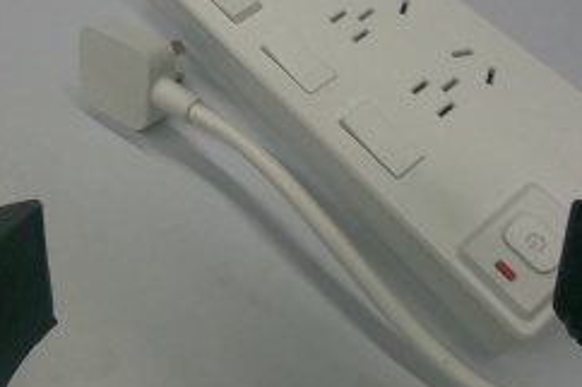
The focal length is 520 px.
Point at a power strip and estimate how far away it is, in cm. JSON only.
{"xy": [455, 143], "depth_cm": 17.9}
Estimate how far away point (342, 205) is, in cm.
19.5
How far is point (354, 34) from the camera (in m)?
0.201
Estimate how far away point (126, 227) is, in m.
0.199
